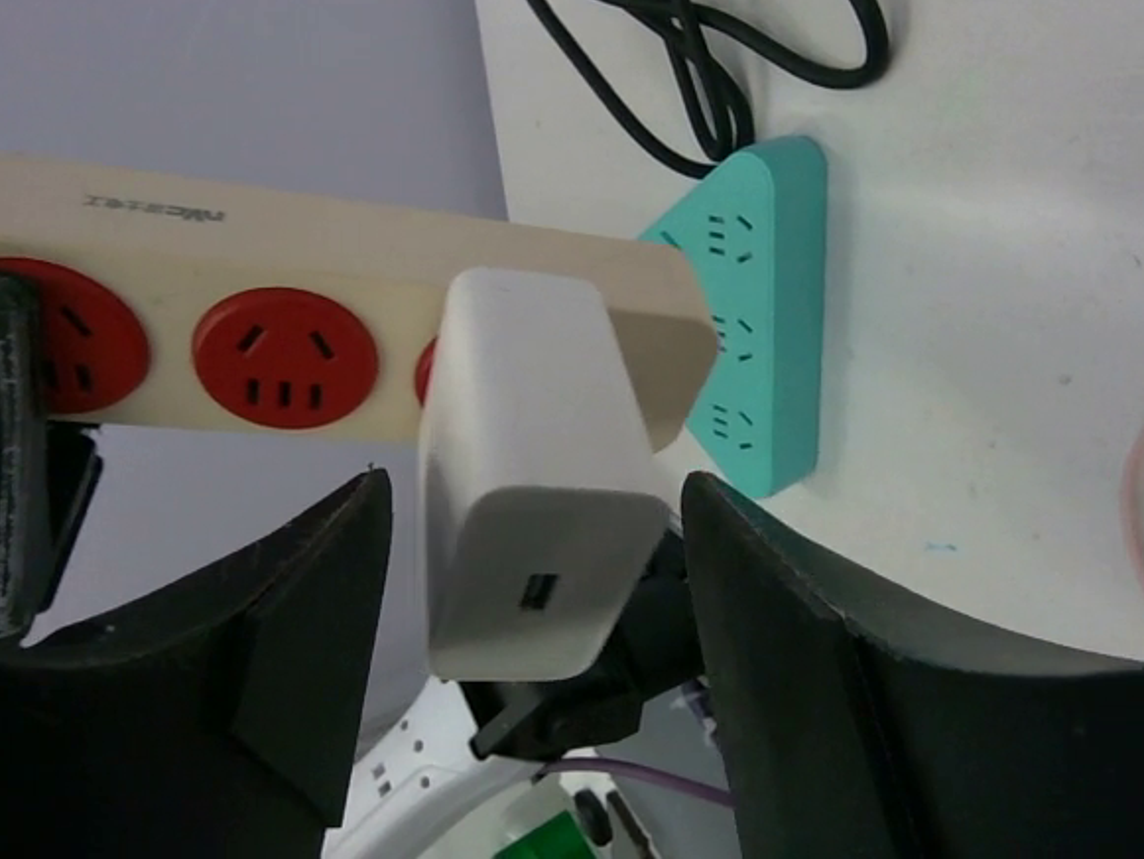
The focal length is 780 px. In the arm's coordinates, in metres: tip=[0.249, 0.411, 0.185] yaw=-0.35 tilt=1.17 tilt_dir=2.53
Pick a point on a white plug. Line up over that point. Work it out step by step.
White plug: at (542, 523)
Spot straight below the gripper: (1127, 311)
Gap right in the picture ≈ 0.029 m (measured parallel to the ground, though from here the point appears left of the landing spot)
Gap up in the picture ≈ 0.022 m (measured parallel to the ground, though from here the point appears below the landing spot)
Picture right, in the arm's axes = (cos(yaw), sin(yaw)) = (cos(-0.35), sin(-0.35)) = (0.939, -0.343)
Picture up, in the arm's axes = (-sin(yaw), cos(yaw)) = (0.343, 0.939)
Move = gap right × picture right + gap up × picture up = 0.029 × (0.939, -0.343) + 0.022 × (0.343, 0.939) = (0.035, 0.011) m
Goal = tip + move = (0.249, 0.411) + (0.035, 0.011) = (0.284, 0.422) m
Distance to move = √(0.035² + 0.011²) = 0.037 m
Lined up already (within 0.02 m)? 0.037 ≥ 0.02, so no
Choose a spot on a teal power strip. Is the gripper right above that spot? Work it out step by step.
Teal power strip: at (749, 227)
Spot straight below the gripper: (1127, 311)
Gap right in the picture ≈ -0.117 m
Gap up in the picture ≈ -0.018 m (measured parallel to the ground, though from here the point appears above the landing spot)
Picture right, in the arm's axes = (cos(yaw), sin(yaw)) = (cos(-0.35), sin(-0.35)) = (0.939, -0.343)
Picture up, in the arm's axes = (-sin(yaw), cos(yaw)) = (0.343, 0.939)
Move = gap right × picture right + gap up × picture up = -0.117 × (0.939, -0.343) + (-0.018) × (0.343, 0.939) = (-0.116, 0.023) m
Goal = tip + move = (0.249, 0.411) + (-0.116, 0.023) = (0.133, 0.434) m
Distance to move = √((-0.116)² + 0.023²) = 0.118 m
Lined up (within 0.02 m)? 0.118 ≥ 0.02, so no
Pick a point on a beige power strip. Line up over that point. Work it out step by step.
Beige power strip: at (176, 243)
Spot straight below the gripper: (1127, 311)
Gap right in the picture ≈ -0.042 m
Gap up in the picture ≈ 0.043 m
Picture right, in the arm's axes = (cos(yaw), sin(yaw)) = (cos(-0.35), sin(-0.35)) = (0.939, -0.343)
Picture up, in the arm's axes = (-sin(yaw), cos(yaw)) = (0.343, 0.939)
Move = gap right × picture right + gap up × picture up = -0.042 × (0.939, -0.343) + 0.043 × (0.343, 0.939) = (-0.025, 0.055) m
Goal = tip + move = (0.249, 0.411) + (-0.025, 0.055) = (0.224, 0.466) m
Distance to move = √((-0.025)² + 0.055²) = 0.060 m
Lined up already (within 0.02 m)? 0.060 ≥ 0.02, so no
